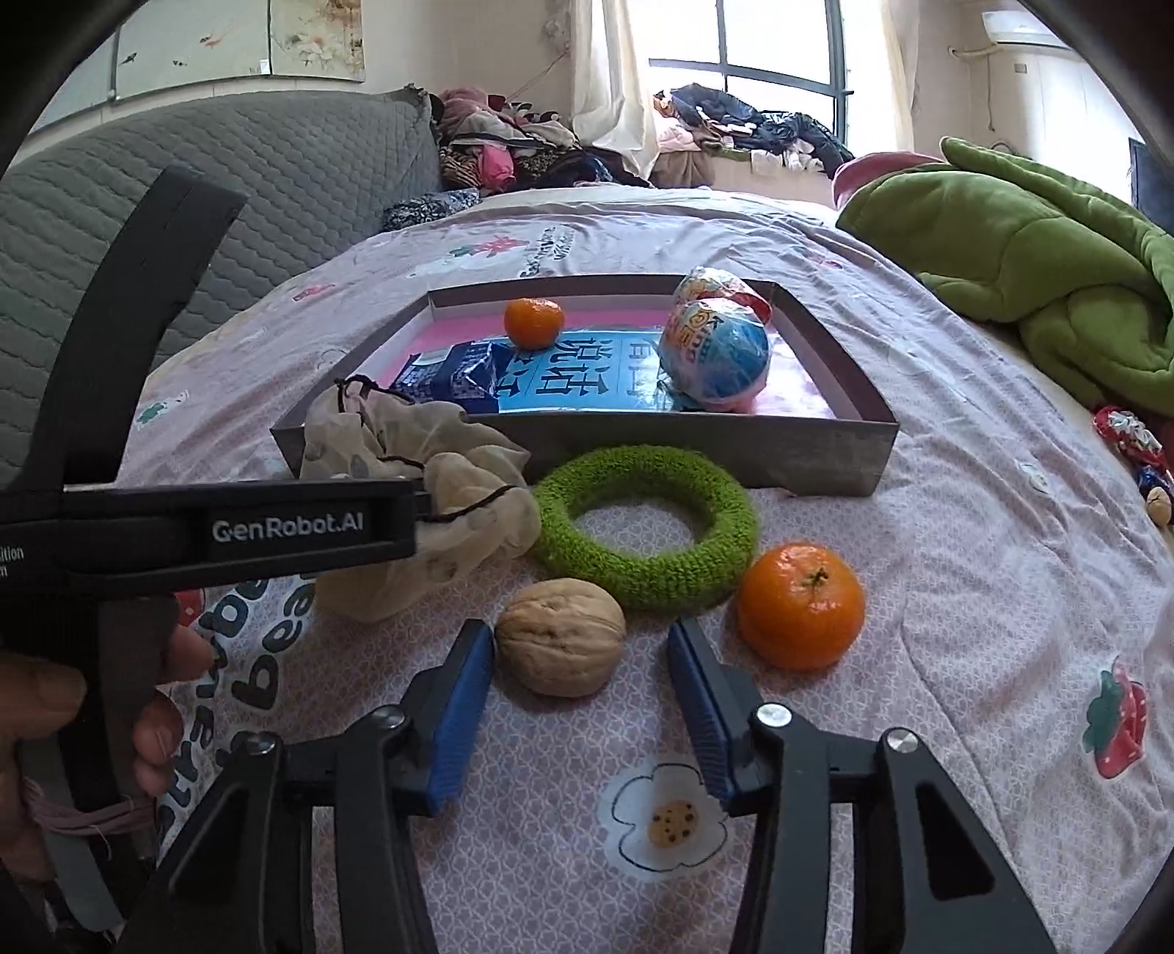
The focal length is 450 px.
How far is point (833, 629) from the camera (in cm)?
10.4
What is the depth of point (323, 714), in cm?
11.4
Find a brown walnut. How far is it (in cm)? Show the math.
Pixel: (562, 646)
Edges: (493, 631), (623, 643)
Span in pixels = sqrt((623 - 493)^2 + (643 - 631)^2) = 131 px
Actual span ≈ 3.3 cm
Distance = focal length * actual span / span in pixels = 450 * 3.3 / 131 = 11.3 cm
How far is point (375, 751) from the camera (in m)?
0.064
